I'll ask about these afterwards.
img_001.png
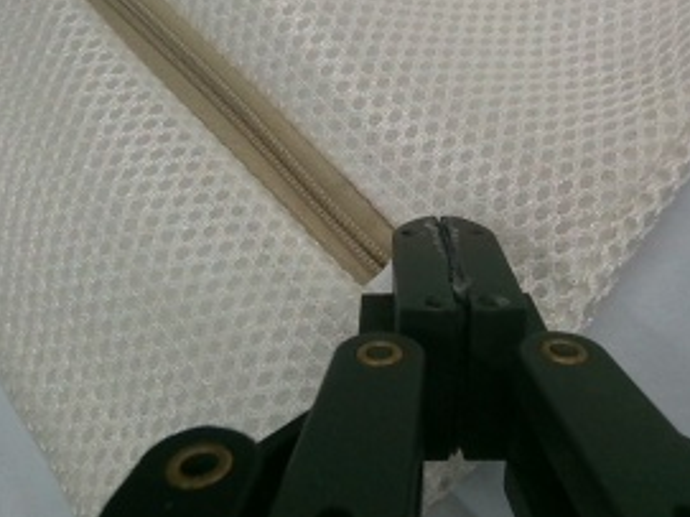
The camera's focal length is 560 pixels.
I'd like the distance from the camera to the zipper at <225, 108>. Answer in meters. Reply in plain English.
Around 0.124 meters.
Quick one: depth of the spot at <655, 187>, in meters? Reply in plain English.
The depth is 0.090 meters.
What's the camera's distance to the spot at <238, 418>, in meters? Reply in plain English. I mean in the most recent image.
It's roughly 0.093 meters from the lens.
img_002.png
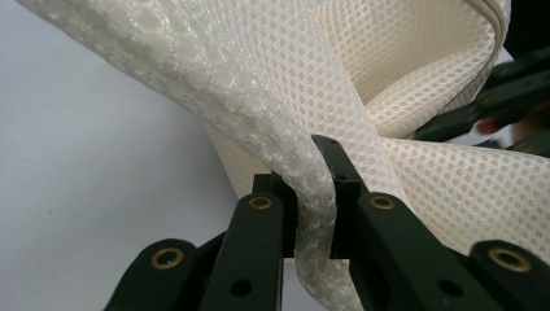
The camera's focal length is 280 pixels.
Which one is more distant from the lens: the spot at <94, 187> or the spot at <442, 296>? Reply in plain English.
The spot at <94, 187> is further away.
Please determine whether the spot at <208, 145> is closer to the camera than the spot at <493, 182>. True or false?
false
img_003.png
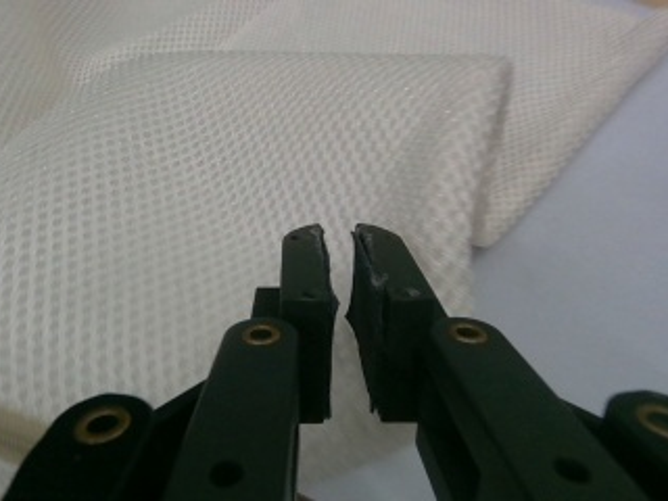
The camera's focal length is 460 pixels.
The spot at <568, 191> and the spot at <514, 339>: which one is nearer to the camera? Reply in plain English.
The spot at <514, 339> is closest.
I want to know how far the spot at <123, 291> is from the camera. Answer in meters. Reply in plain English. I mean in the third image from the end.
Somewhere near 0.106 meters.
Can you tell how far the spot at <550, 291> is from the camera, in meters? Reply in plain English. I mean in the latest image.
Depth: 0.183 meters.
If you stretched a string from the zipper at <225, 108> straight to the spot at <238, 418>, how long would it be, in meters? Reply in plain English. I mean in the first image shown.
It comes to 0.067 meters.
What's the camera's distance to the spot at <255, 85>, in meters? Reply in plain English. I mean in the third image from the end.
I'd estimate 0.126 meters.
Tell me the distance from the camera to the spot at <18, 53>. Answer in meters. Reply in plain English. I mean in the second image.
About 0.185 meters from the camera.
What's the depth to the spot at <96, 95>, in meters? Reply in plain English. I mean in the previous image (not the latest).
Somewhere near 0.194 meters.
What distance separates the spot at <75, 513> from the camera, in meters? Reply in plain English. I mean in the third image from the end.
0.096 meters from the camera.
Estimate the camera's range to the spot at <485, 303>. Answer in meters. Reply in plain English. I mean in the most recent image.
0.181 meters.
